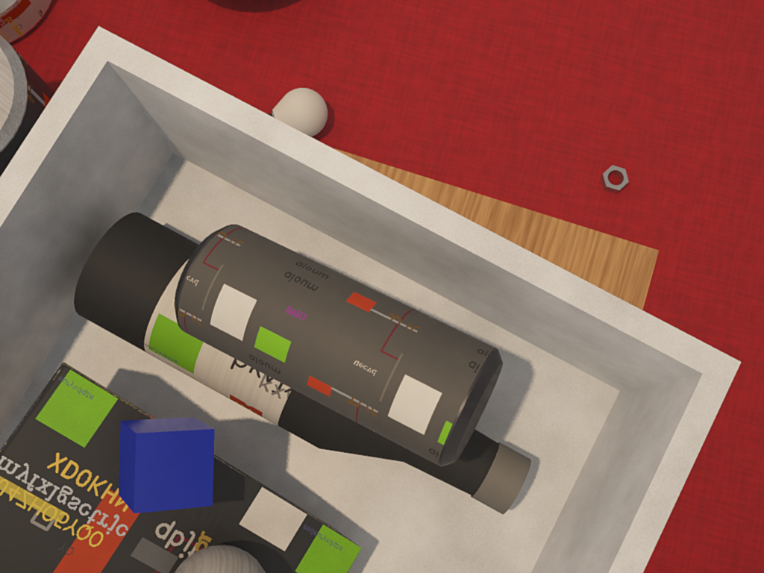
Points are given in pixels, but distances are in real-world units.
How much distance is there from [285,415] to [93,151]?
0.150 meters

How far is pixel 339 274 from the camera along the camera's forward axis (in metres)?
0.357

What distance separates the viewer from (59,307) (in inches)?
17.19

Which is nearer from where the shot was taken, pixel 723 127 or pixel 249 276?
pixel 249 276

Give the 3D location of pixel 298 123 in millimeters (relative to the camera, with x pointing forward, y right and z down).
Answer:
(457, -45, -88)

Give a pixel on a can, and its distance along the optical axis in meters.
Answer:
(338, 342), 0.333 meters

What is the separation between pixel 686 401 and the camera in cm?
33.9

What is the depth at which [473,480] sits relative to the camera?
1.319 feet

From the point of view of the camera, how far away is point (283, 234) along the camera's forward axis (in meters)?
0.467

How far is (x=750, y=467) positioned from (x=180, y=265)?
312mm

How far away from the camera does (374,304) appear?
34.3 centimetres

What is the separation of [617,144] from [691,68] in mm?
64

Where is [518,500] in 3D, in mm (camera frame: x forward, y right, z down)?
(442, 71, 111)

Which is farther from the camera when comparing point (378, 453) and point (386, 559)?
point (386, 559)

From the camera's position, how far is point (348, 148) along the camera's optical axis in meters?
0.479

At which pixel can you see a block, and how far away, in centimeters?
(166, 464), 33.8 centimeters

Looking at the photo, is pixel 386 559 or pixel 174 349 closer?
pixel 174 349

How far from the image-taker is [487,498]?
0.403m

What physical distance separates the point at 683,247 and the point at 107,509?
32.5 centimetres
